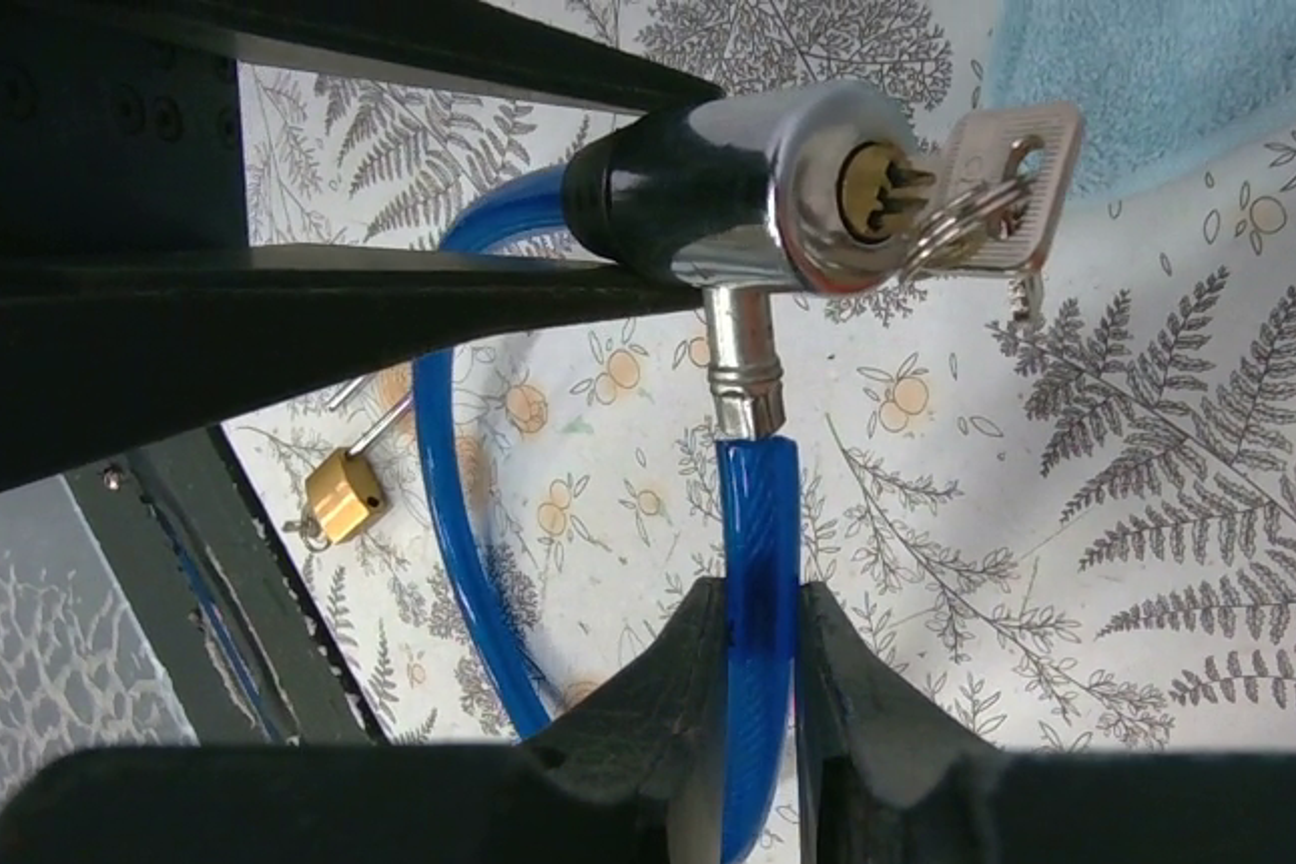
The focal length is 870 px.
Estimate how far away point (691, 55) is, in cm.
24.7
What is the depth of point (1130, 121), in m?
0.181
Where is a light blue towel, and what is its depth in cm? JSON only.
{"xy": [1188, 75], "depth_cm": 17.1}
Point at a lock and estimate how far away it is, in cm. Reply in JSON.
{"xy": [344, 490], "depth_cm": 32.8}
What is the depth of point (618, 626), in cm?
29.3
